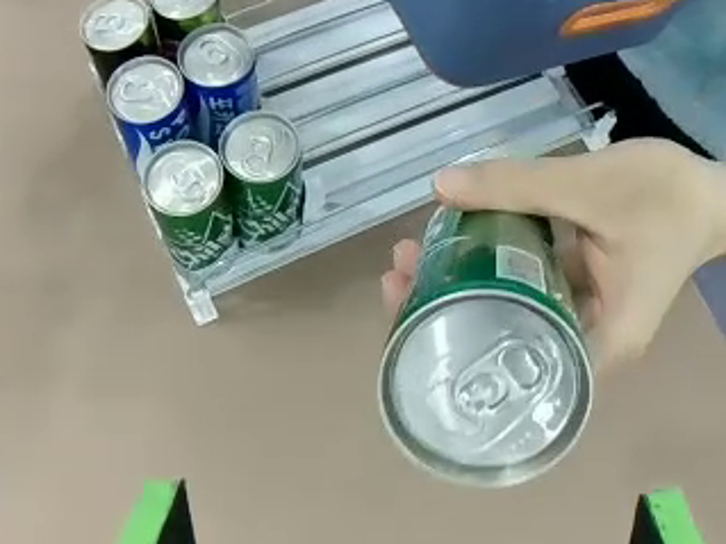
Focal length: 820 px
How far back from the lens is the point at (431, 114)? ~683 mm
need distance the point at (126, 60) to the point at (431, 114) ~259 mm
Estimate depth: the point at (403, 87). ~691 mm
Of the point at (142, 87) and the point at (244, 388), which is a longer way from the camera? The point at (244, 388)
